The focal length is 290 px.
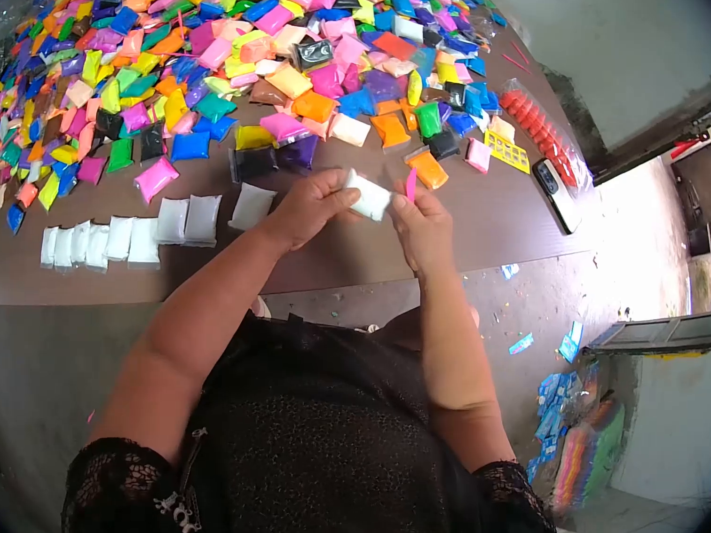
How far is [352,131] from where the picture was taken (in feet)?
1.353

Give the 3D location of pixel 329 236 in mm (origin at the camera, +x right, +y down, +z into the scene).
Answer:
(-39, -44, 425)

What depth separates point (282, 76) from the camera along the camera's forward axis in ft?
1.188

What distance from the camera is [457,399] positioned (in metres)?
0.321

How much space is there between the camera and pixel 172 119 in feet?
1.101

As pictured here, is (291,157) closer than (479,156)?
Yes

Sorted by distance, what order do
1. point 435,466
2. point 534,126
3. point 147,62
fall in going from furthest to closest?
point 534,126
point 147,62
point 435,466

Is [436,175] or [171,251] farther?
[436,175]

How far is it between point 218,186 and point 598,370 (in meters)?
2.062

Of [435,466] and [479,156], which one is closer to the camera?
[435,466]

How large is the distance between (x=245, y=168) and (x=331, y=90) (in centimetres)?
18.3

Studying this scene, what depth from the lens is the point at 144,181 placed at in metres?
0.332

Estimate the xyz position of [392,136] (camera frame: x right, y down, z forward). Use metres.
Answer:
(0.060, -0.208, 0.427)

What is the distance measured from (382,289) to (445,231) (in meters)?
0.725

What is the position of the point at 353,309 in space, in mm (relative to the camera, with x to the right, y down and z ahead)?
(-9, 155, 1037)

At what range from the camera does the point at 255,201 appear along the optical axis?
14.27 inches

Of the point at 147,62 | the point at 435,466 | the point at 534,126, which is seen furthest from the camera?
the point at 534,126

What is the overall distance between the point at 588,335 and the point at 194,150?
6.489ft

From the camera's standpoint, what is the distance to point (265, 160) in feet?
1.239

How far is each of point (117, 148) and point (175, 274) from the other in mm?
244

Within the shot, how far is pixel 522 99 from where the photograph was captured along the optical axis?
48.6 centimetres

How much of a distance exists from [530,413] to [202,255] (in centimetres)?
158.7

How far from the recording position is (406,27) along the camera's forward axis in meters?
0.397
